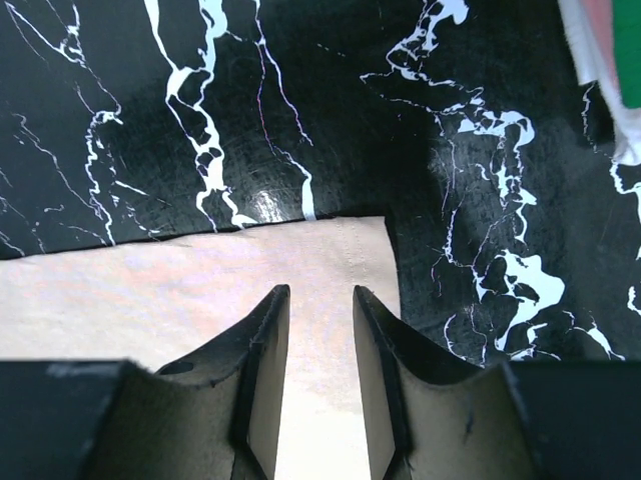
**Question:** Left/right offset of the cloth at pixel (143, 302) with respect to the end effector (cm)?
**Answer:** 10.6 cm left.

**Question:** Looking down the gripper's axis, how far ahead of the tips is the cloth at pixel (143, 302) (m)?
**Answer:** 0.042 m.

